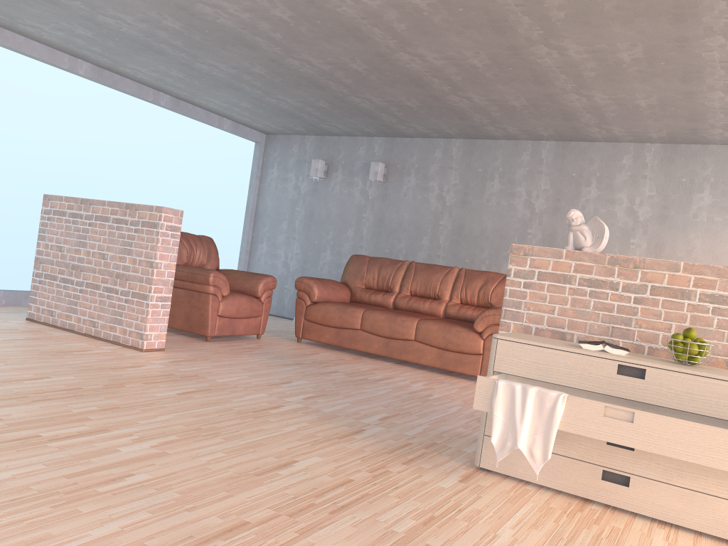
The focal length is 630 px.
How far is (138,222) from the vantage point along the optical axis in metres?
4.65

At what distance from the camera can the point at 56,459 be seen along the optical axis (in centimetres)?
223

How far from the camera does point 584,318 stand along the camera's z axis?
3065mm

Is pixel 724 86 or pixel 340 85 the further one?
pixel 340 85

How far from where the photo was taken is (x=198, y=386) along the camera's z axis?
12.1 feet

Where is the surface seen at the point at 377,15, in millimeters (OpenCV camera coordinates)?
(91, -1684, 4130)

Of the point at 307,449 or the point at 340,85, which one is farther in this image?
the point at 340,85

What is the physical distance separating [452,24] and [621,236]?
3.35 meters

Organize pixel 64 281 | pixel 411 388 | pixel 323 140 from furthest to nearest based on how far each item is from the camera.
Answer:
pixel 323 140 > pixel 64 281 > pixel 411 388

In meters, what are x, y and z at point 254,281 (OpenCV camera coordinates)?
(-1.04, 0.08, 5.99)

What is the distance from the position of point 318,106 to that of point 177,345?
312cm

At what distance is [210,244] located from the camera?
630cm

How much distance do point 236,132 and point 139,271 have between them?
13.5ft

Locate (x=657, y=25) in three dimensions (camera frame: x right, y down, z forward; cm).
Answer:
(172, -145, 369)

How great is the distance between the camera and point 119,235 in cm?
474

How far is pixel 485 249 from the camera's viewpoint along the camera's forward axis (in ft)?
23.4

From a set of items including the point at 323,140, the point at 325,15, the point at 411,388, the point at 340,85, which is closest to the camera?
the point at 325,15

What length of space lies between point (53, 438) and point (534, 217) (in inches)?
218

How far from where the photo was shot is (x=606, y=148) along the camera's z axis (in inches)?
258

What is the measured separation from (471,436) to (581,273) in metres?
1.07

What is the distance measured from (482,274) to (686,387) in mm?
3755

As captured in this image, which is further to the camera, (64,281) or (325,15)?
(64,281)

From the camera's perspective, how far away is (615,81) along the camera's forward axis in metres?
4.72
